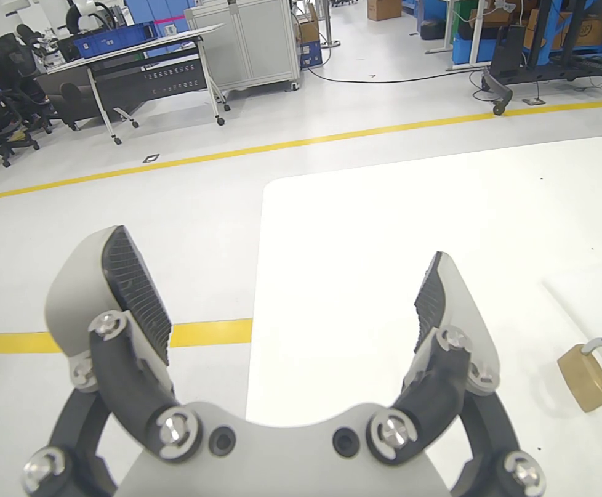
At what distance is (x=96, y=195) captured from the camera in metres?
2.129

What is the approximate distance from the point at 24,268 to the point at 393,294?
7.457 feet

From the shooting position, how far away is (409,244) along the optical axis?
1.239ft

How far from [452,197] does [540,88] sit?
265.8 centimetres

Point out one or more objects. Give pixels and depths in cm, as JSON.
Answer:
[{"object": "padlock", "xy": [589, 379], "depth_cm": 22.5}]

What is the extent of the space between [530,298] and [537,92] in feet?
8.878

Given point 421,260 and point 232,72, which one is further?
point 232,72

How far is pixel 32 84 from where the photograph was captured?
3.101 meters

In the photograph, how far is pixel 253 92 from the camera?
3.184m

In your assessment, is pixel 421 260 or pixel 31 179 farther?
pixel 31 179

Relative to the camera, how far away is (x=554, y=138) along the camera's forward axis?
5.597ft

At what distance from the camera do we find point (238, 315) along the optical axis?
1.236 metres

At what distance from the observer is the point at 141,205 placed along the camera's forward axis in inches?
75.91

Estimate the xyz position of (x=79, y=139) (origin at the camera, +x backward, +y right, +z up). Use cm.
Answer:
(-310.8, -251.8, 123.6)

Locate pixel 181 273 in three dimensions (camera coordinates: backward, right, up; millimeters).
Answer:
(-1446, -595, -126)

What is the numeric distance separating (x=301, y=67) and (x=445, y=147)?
8.707 feet

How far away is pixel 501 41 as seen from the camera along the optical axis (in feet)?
6.624

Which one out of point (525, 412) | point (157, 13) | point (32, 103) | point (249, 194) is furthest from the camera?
point (157, 13)
